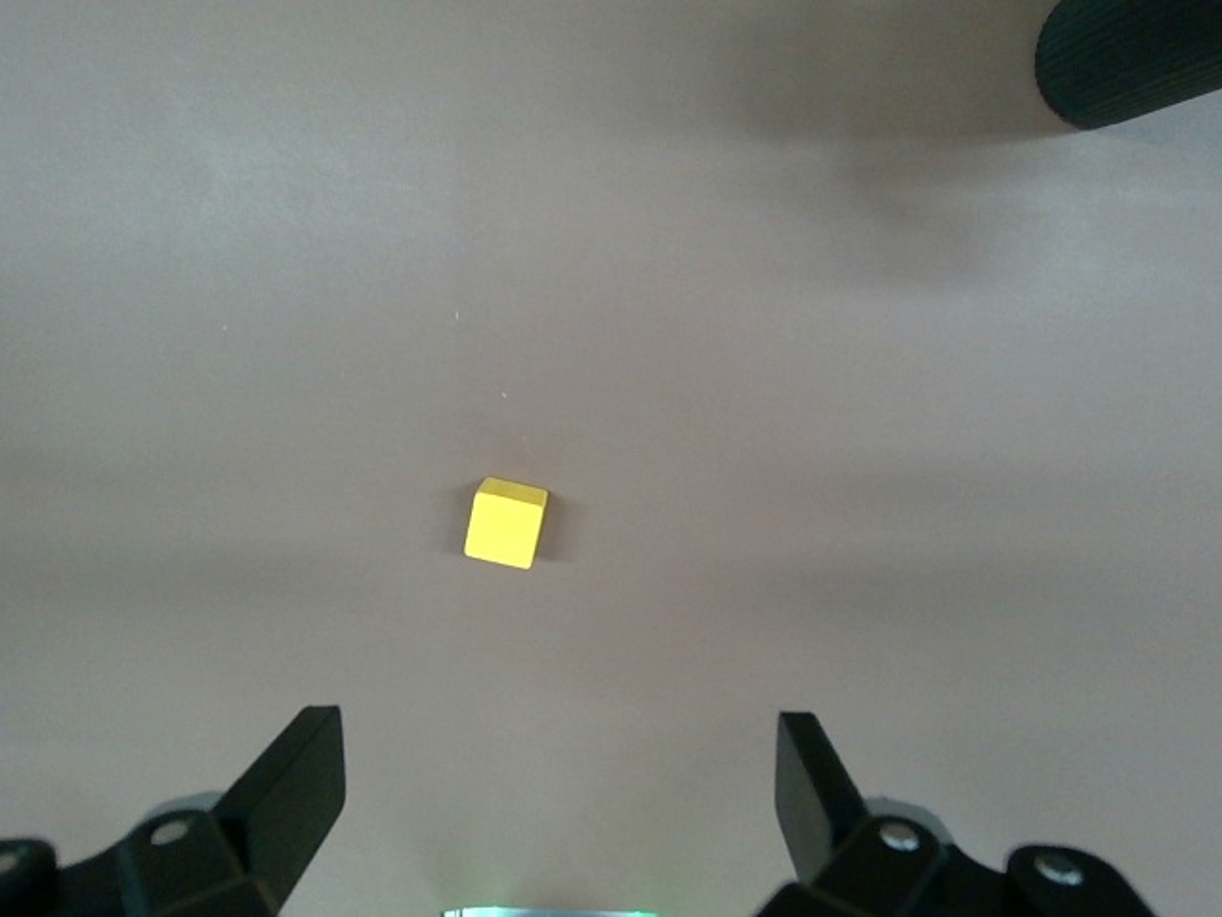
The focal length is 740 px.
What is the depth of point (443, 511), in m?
0.581
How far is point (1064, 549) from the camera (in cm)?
59.2
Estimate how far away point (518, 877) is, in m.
0.656
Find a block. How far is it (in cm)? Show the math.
Position in the image: (506, 511)
Edge pixels: (496, 563), (514, 481)
Size in pixels = √((514 − 496)² + (563 − 481)²) = 84 px
True size ≈ 6.3 cm
Depth = focal length × true size / size in pixels = 740 × 6.3 / 84 = 55.5 cm
